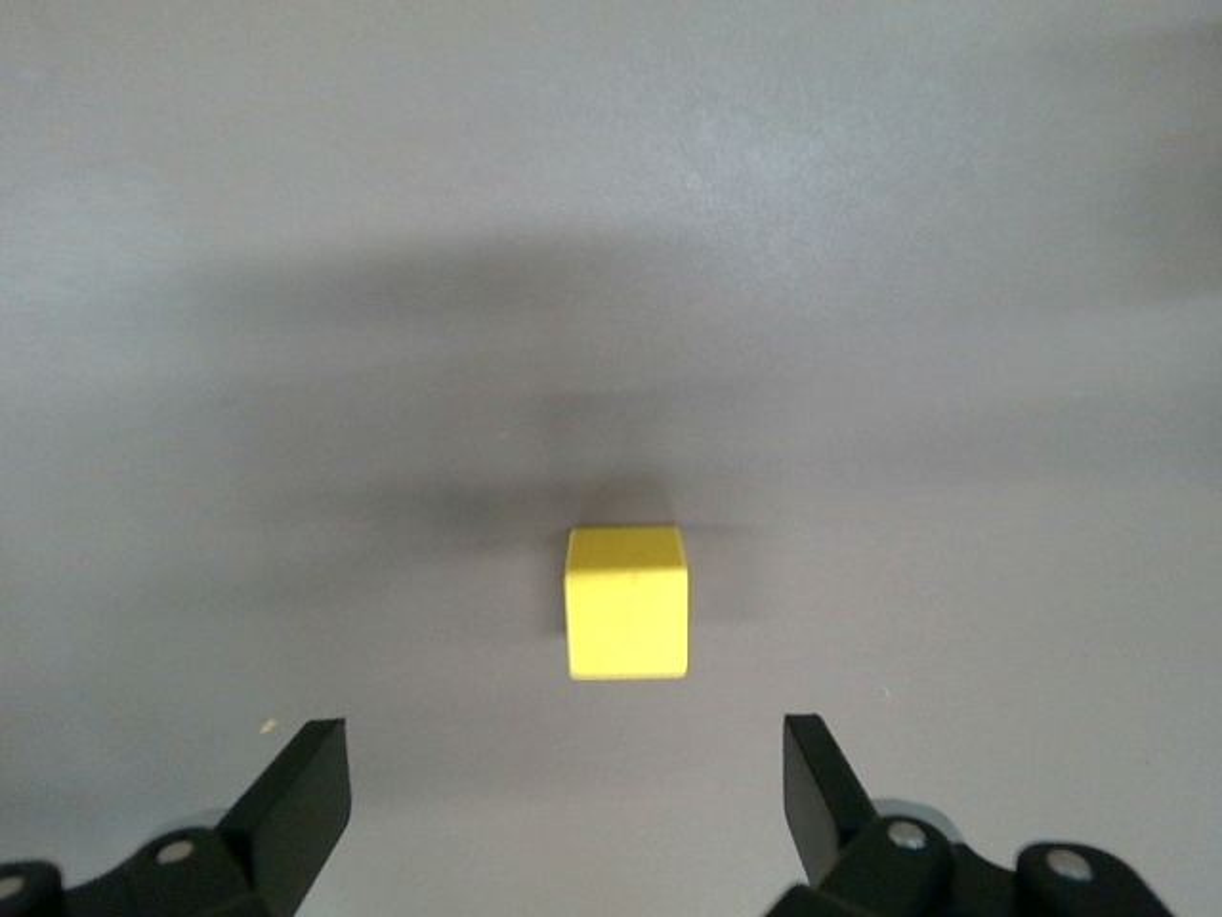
What depth does the camera see the yellow block at?
=> Approximately 0.302m
Tell me if the yellow block would slide into a 0.026m opening without touching the sides.
=> No
